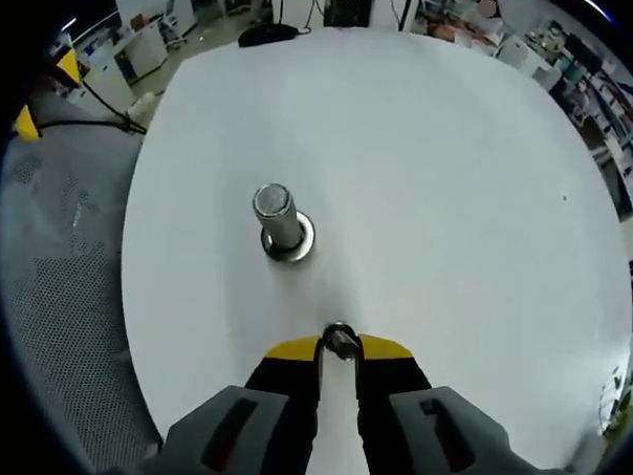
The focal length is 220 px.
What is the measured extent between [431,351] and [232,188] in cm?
20.8

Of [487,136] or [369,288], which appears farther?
[487,136]

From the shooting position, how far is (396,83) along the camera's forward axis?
0.23 meters

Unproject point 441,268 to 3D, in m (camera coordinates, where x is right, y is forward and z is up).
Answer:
(0.098, 0.153, -0.025)

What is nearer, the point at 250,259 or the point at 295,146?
the point at 250,259

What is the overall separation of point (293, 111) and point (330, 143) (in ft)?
0.20

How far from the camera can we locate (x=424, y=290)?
0.486ft

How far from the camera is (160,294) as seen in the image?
15.0 centimetres

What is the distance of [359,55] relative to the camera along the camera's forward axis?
0.26 metres

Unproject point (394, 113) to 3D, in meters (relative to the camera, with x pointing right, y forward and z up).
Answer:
(0.085, 0.208, 0.138)

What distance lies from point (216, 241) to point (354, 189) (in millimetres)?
119

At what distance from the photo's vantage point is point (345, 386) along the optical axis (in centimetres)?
12.8

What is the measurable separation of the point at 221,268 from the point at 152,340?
0.10 meters

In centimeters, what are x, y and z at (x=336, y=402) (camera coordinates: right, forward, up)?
(1.3, 12.4, -11.6)

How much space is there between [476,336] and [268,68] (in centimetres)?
39.8

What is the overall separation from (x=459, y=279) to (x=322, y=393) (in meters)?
0.14

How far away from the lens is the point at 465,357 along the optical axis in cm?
12.9

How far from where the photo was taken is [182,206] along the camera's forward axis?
0.576ft

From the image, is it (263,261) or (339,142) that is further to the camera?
(339,142)

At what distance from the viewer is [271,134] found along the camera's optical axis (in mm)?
198

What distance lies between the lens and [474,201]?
0.17 m
